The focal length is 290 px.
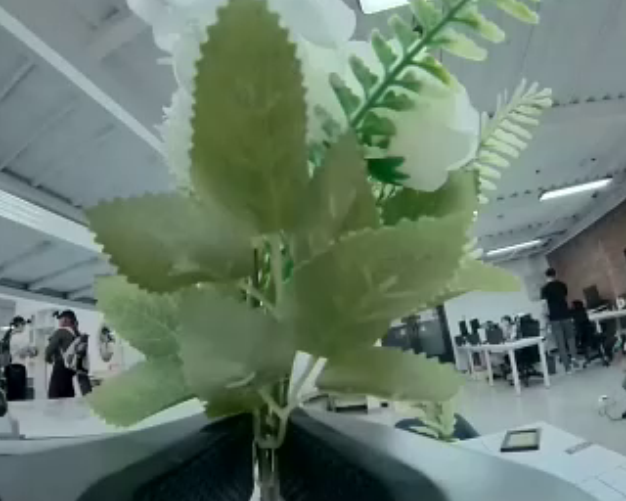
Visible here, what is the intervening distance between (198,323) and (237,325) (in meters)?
0.012

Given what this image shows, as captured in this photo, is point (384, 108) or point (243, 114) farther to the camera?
point (384, 108)

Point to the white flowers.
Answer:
(325, 75)

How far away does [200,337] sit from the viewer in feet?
0.265

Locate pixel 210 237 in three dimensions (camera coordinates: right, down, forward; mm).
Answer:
(-29, -4, 81)

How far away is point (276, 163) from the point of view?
81mm

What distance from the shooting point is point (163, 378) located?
9.0 centimetres

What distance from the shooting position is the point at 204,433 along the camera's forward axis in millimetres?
77

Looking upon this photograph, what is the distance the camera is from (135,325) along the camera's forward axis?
9.2 centimetres

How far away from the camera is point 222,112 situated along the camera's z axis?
7.5 centimetres

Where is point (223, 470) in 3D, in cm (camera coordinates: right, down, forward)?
(-2.6, 7.0, 7.7)

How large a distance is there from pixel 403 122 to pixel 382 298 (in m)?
0.063

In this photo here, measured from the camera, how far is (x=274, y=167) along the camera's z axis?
8.1 cm

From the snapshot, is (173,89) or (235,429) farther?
(173,89)

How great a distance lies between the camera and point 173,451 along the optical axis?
64 mm

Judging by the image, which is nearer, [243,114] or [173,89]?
[243,114]

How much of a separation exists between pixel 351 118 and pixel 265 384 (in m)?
0.095

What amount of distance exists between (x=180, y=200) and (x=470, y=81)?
108.37 inches
